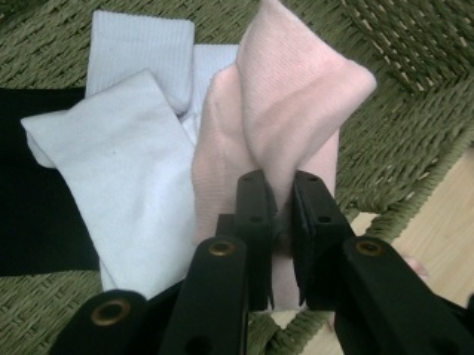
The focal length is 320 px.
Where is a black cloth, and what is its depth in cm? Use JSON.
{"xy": [9, 230], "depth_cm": 19.4}
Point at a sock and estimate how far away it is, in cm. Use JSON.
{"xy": [138, 42], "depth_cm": 22.4}
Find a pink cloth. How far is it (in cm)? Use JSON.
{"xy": [283, 98], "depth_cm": 11.1}
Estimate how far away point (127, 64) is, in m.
0.221
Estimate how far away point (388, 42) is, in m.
0.271
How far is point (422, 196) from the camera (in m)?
0.154
